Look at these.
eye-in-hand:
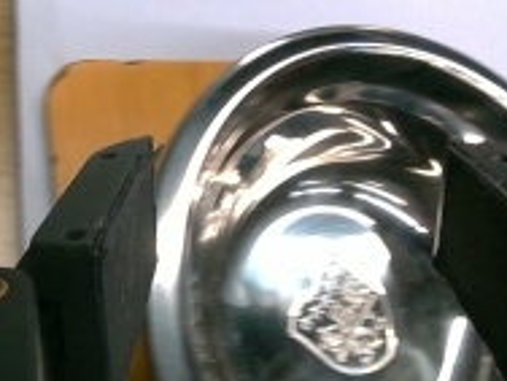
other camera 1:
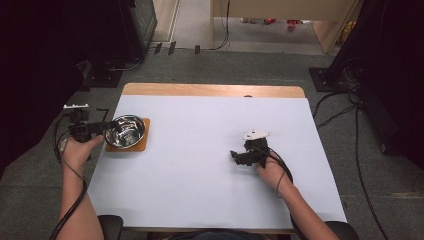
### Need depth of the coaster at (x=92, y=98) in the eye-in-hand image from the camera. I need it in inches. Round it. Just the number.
7

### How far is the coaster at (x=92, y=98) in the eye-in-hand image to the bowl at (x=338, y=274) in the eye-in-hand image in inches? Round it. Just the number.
3

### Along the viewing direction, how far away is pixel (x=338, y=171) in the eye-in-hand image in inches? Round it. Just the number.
7

